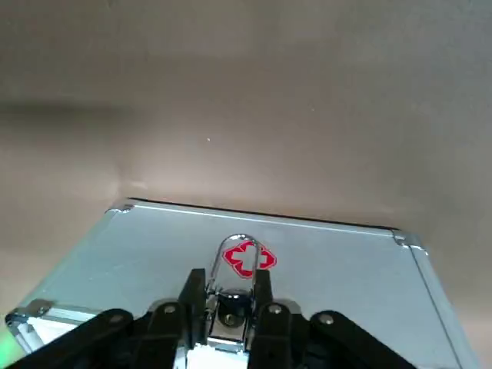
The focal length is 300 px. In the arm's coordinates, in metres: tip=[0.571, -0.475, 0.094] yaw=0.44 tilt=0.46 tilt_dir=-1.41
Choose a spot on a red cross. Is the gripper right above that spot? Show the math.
Red cross: pixel (267, 259)
Spot straight below the gripper: (231, 285)
Offset right in the image ~ 0.015 m
Offset up in the image ~ -0.017 m (as if seen from straight overhead; perspective puts the point's pixel above the landing spot)
Image right, in the arm's axes = (cos(yaw), sin(yaw)) = (cos(0.44), sin(0.44)) = (0.905, 0.426)
Image up, in the arm's axes = (-sin(yaw), cos(yaw)) = (-0.426, 0.905)
Move = offset right * image right + offset up * image up = 0.015 * (0.905, 0.426) + (-0.017) * (-0.426, 0.905) = (0.021, -0.009) m
New position = tip + move = (0.571, -0.475) + (0.021, -0.009) = (0.592, -0.484) m
Distance to move = sqrt(0.021**2 + (-0.009)**2) = 0.023 m
Lined up (within 0.02 m)? 0.023 >= 0.02, so no
